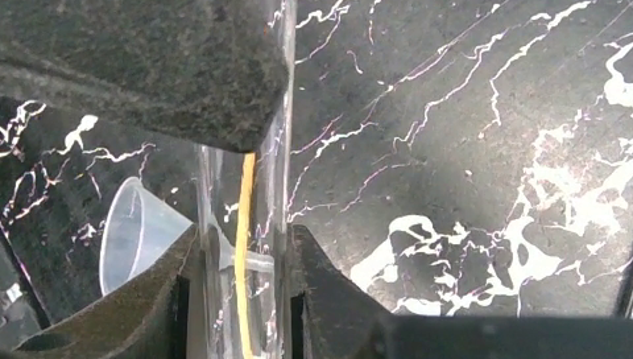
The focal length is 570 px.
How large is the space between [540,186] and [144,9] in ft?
0.761

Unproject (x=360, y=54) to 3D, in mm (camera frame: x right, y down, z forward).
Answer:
(21, -62, 284)

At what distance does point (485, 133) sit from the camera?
0.876 feet

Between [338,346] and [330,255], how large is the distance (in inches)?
8.47

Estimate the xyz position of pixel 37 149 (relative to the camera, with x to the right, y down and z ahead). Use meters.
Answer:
(-0.171, -0.018, 0.337)

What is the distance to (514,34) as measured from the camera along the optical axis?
0.868ft

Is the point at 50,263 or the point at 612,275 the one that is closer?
the point at 612,275

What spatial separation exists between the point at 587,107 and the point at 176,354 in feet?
0.742

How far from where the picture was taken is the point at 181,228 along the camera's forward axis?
283mm

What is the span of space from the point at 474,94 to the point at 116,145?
7.70 inches

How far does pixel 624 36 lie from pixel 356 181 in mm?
132

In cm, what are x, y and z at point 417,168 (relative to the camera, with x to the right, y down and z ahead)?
(4.7, -0.5, 27.5)

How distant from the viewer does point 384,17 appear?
11.06 inches

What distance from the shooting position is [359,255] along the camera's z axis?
0.281m

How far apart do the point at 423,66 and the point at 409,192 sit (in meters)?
0.060

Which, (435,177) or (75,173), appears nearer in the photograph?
(435,177)

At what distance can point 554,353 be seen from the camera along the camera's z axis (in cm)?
3.4

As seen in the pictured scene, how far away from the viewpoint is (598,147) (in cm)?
25.4

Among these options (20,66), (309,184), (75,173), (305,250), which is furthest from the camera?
(75,173)

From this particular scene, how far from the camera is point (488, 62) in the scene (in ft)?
0.878

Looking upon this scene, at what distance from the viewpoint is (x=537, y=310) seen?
0.259m

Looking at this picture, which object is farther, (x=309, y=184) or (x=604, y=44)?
(x=309, y=184)

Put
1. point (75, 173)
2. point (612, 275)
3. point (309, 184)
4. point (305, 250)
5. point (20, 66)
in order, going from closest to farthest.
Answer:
point (20, 66) < point (305, 250) < point (612, 275) < point (309, 184) < point (75, 173)
